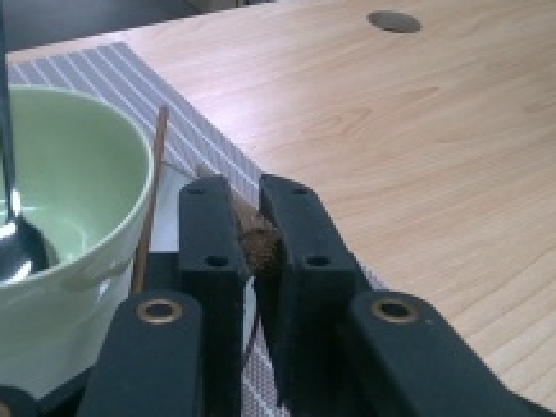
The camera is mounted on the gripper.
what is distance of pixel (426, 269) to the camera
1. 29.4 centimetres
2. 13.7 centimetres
1

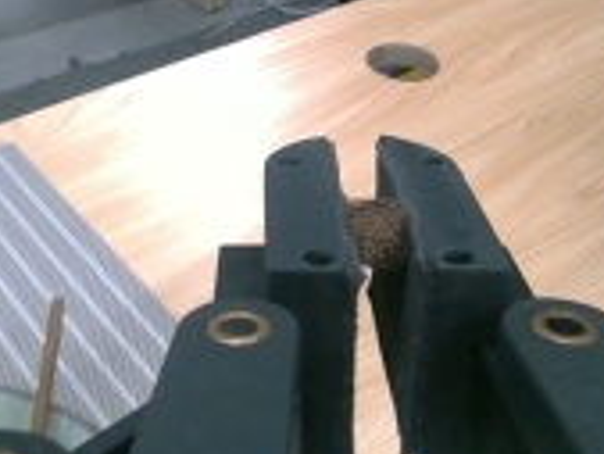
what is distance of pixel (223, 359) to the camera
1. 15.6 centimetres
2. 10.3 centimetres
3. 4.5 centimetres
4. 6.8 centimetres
4

